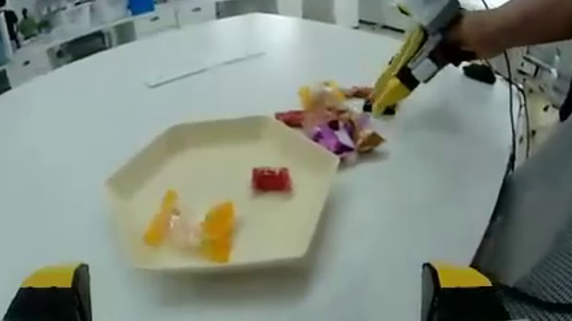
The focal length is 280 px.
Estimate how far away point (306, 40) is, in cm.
77.1
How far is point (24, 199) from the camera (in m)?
0.272
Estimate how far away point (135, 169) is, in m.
0.276
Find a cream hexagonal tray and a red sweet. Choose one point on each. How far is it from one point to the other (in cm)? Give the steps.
Cream hexagonal tray: pixel (205, 161), depth ≈ 31.3 cm
Red sweet: pixel (266, 181), depth ≈ 26.6 cm
Offset in the image plane ≈ 6.8 cm
Depth offset = 31.3 − 26.6 = 4.7 cm
Total distance = √(offset in the image plane² + depth offset²) = √(6.8² + 4.7²) = 8.3 cm
